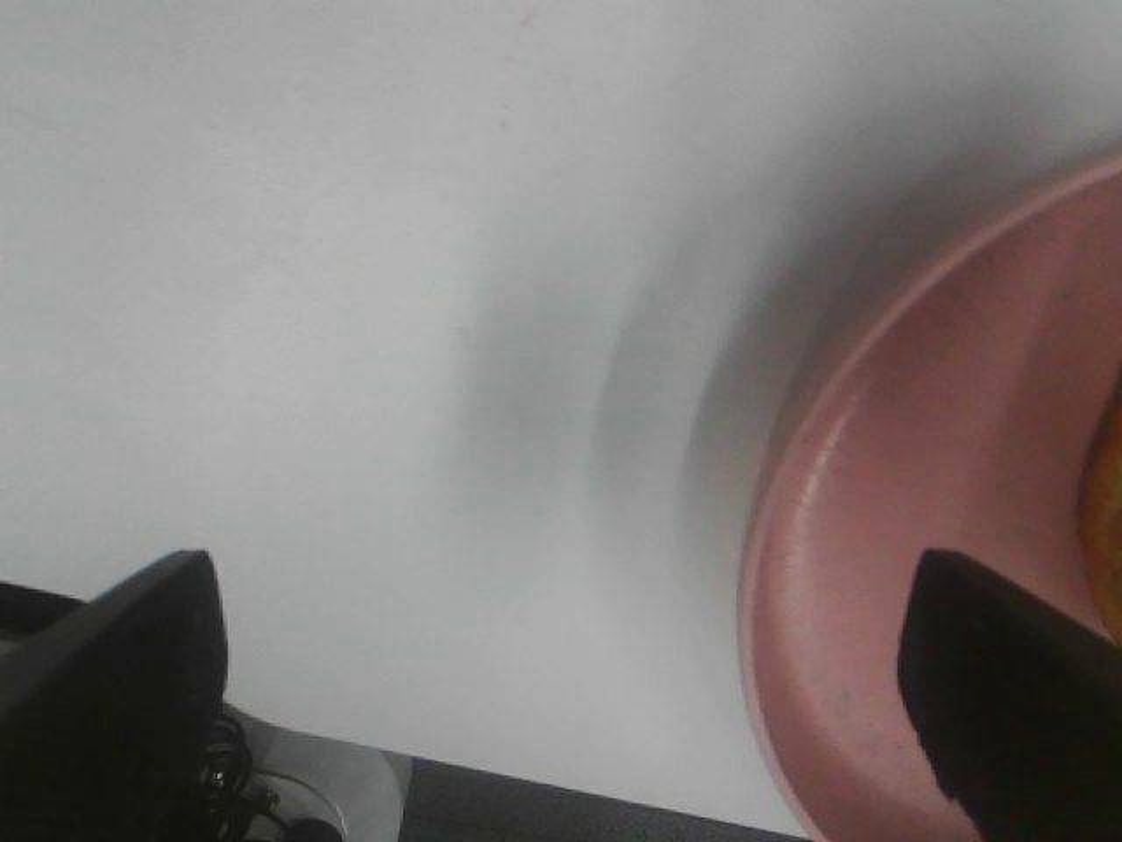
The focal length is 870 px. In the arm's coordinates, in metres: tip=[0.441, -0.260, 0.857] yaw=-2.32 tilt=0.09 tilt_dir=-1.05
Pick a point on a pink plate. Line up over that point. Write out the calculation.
Pink plate: at (859, 544)
Going straight down, the gripper lands at: (542, 401)
Error right in the image: about 0.081 m
Error up in the image: about -0.035 m
Image right, in the arm's axes = (cos(yaw), sin(yaw)) = (cos(-2.32), sin(-2.32)) = (-0.681, -0.732)
Image up, in the arm's axes = (-sin(yaw), cos(yaw)) = (0.732, -0.681)
Move = error right * image right + error up * image up = 0.081 * (-0.681, -0.732) + (-0.035) * (0.732, -0.681) = (-0.081, -0.035) m
Target = tip + move = (0.441, -0.260) + (-0.081, -0.035) = (0.360, -0.295) m
Distance to move = sqrt((-0.081)^2 + (-0.035)^2) = 0.088 m
Lined up already (within 0.02 m)? 0.088 >= 0.02, so no
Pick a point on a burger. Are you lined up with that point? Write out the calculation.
Burger: at (1110, 527)
Going straight down, the gripper lands at: (542, 401)
Error right in the image: about 0.136 m
Error up in the image: about -0.026 m
Image right, in the arm's axes = (cos(yaw), sin(yaw)) = (cos(-2.32), sin(-2.32)) = (-0.681, -0.732)
Image up, in the arm's axes = (-sin(yaw), cos(yaw)) = (0.732, -0.681)
Move = error right * image right + error up * image up = 0.136 * (-0.681, -0.732) + (-0.026) * (0.732, -0.681) = (-0.112, -0.082) m
Target = tip + move = (0.441, -0.260) + (-0.112, -0.082) = (0.329, -0.342) m
Distance to move = sqrt((-0.112)^2 + (-0.082)^2) = 0.139 m
Lined up (within 0.02 m)? 0.139 >= 0.02, so no
